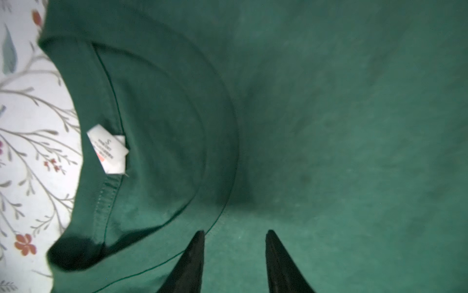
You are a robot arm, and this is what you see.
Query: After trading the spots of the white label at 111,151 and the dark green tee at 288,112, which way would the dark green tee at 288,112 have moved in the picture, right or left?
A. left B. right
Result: A. left
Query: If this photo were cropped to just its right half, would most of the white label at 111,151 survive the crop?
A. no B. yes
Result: A. no
